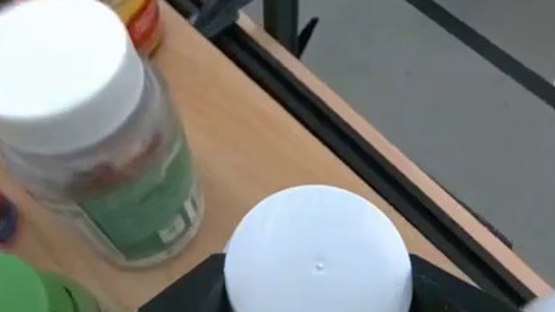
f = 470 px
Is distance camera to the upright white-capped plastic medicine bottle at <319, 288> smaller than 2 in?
no
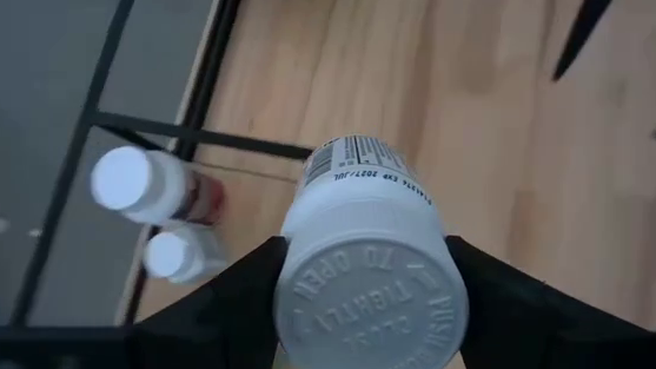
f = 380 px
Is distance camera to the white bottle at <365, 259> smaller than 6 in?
yes
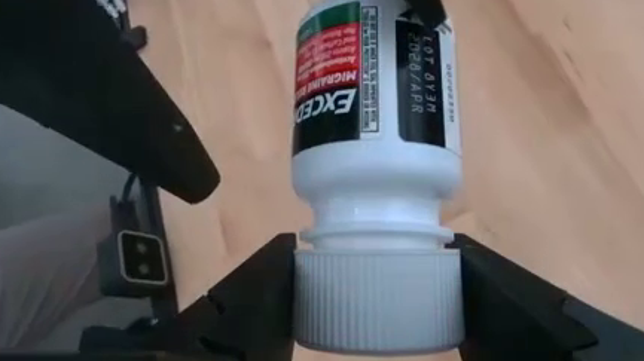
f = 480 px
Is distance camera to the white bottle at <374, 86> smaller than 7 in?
yes
